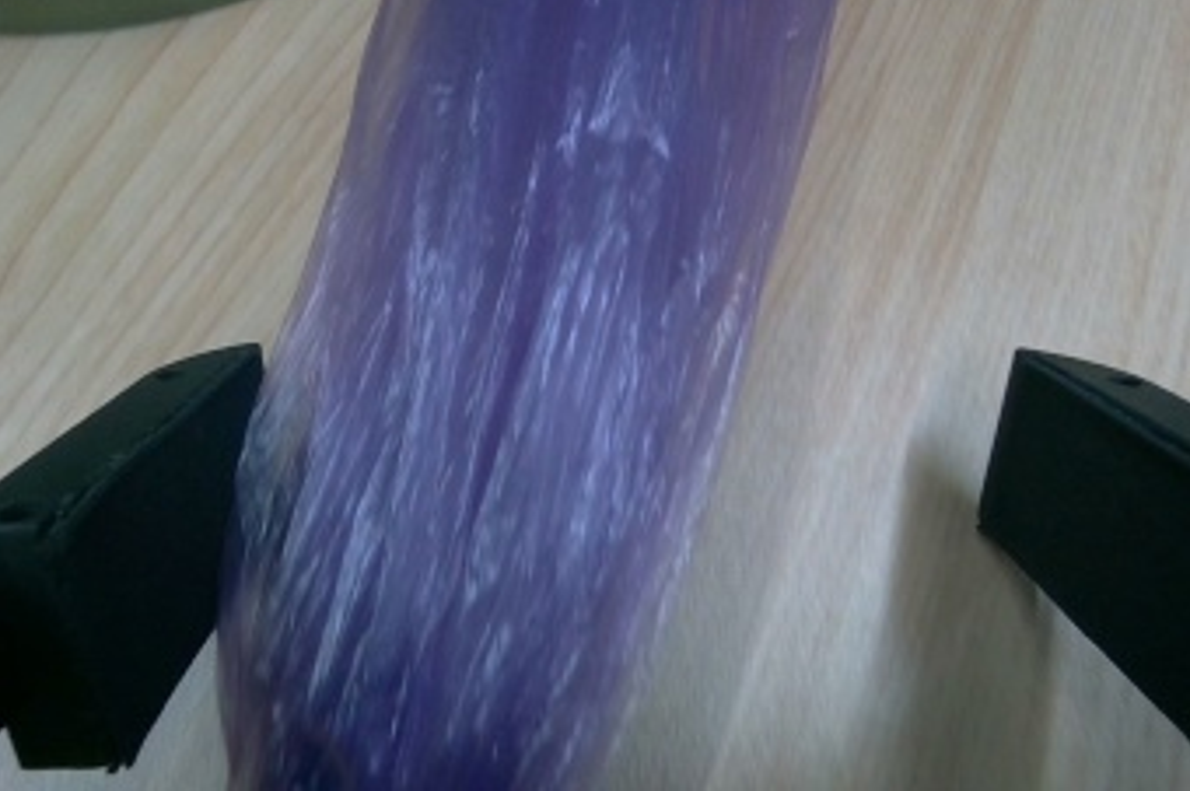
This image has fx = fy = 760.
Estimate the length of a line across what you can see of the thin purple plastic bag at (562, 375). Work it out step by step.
Real size ≈ 5.6 cm
Edges: (294, 299), (721, 421)
Size in pixels = √((721 - 294)² + (421 - 299)²) = 444 px
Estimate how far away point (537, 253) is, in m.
0.092
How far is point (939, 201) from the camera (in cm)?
11.9
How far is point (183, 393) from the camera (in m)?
0.073
